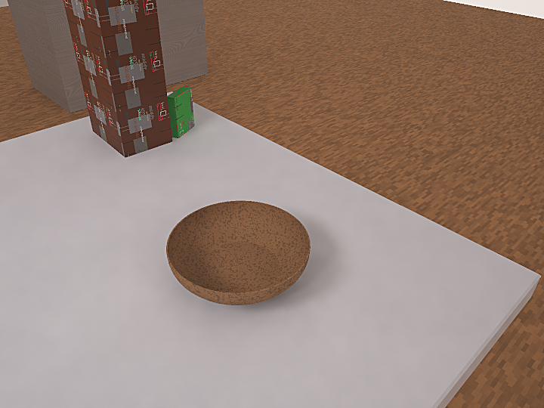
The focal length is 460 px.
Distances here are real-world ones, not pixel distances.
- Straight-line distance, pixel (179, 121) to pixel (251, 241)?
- approximately 227 millimeters
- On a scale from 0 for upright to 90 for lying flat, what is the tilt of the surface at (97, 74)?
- approximately 0°
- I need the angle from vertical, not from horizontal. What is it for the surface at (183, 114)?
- approximately 0°
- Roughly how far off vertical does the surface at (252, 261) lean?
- approximately 90°
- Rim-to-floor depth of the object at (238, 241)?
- approximately 28 millimeters
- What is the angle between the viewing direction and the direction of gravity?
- approximately 55°
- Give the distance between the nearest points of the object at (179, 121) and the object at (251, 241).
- approximately 193 millimeters
